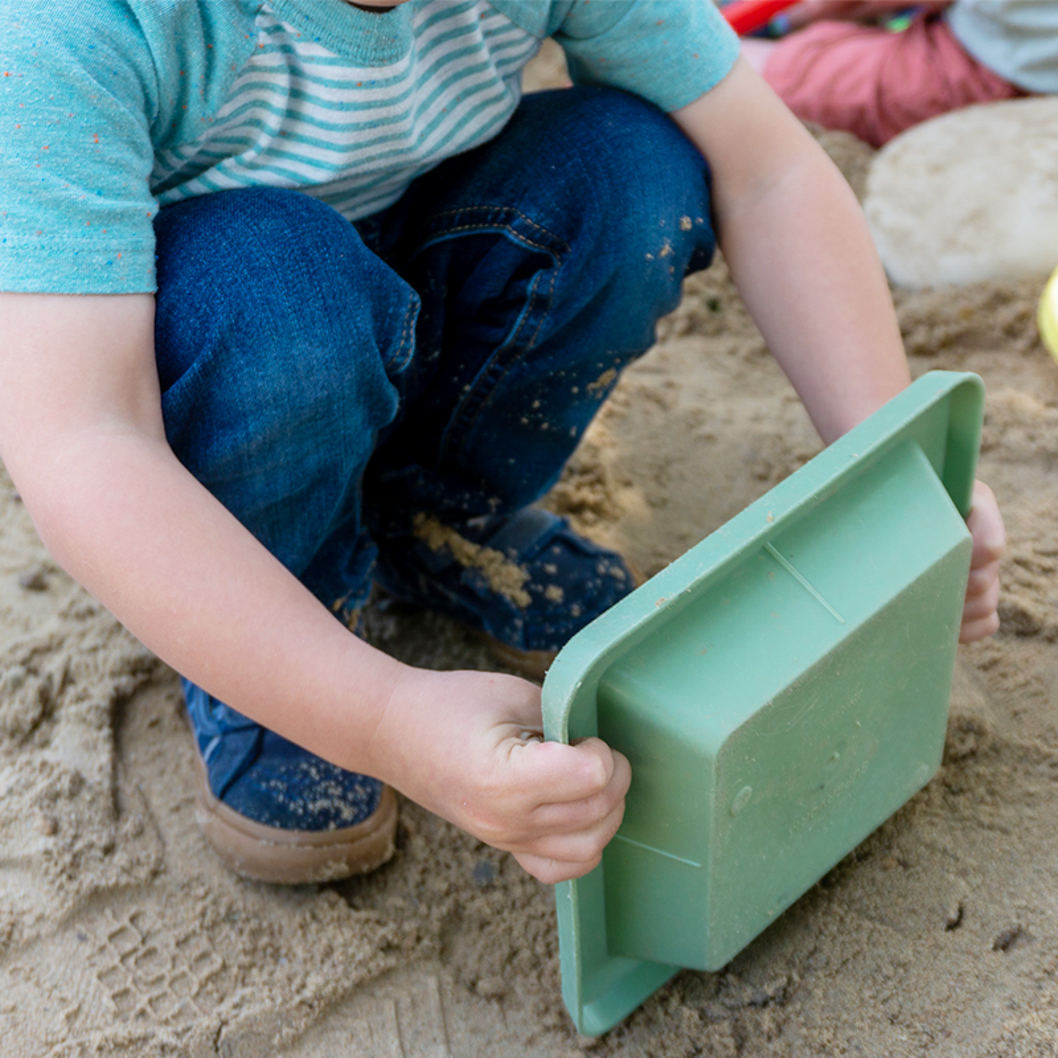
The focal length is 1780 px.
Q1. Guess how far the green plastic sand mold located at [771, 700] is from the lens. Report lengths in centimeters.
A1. 51.2

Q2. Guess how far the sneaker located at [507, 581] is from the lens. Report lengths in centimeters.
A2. 72.2

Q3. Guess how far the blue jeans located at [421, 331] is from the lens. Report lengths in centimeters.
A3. 67.1

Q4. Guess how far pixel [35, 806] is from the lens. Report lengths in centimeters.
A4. 64.8

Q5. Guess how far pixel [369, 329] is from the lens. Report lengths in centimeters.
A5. 59.1

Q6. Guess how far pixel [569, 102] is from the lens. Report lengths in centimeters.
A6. 66.6

